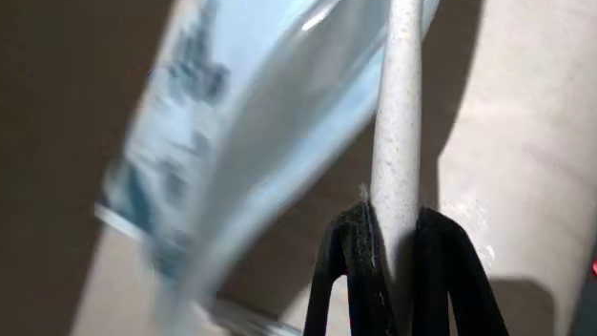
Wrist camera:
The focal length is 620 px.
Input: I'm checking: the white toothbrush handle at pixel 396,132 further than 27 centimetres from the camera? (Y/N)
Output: N
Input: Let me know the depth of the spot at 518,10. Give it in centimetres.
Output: 26.1
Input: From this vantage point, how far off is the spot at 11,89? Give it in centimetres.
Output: 31.1
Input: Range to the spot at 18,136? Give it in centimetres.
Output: 30.5
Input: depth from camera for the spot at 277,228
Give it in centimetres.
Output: 26.6
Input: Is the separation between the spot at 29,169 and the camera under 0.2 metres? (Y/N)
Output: N
